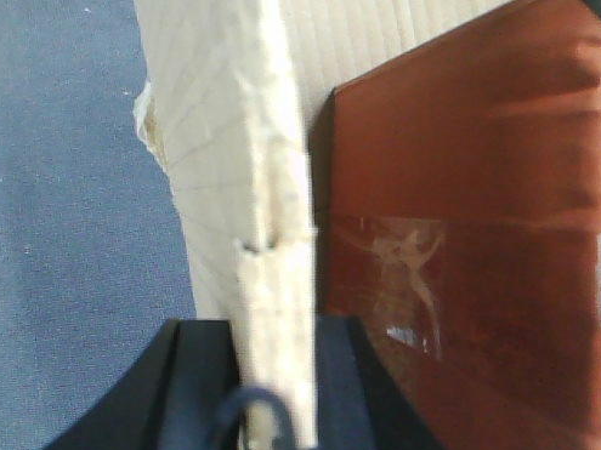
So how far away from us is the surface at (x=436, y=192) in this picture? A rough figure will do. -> About 0.15 metres from the camera.
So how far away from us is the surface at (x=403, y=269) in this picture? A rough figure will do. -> About 0.17 metres from the camera.
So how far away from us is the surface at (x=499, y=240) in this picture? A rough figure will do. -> About 0.13 metres from the camera.
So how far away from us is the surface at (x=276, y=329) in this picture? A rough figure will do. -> About 0.08 metres from the camera.
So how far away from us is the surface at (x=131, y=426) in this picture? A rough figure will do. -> About 0.08 metres from the camera.
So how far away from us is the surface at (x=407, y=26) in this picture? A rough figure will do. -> About 0.26 metres from the camera.
